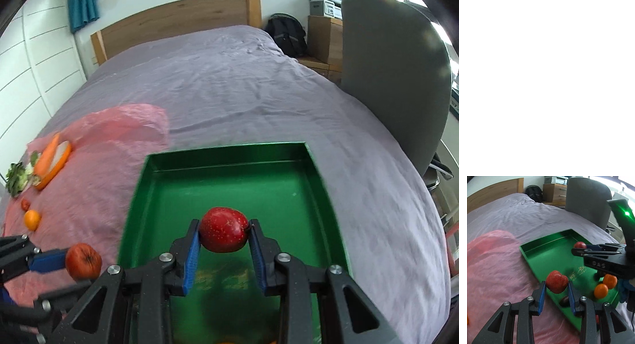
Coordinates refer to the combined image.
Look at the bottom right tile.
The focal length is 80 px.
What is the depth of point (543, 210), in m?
0.508
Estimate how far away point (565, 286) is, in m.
0.111
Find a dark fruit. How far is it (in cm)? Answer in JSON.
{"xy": [564, 301], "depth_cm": 15.0}
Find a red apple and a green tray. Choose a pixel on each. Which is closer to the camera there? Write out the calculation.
Red apple: pixel (556, 283), depth ≈ 10.6 cm
Green tray: pixel (542, 253), depth ≈ 24.9 cm
Depths: 10.6 < 24.9
Answer: red apple
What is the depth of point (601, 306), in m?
0.064
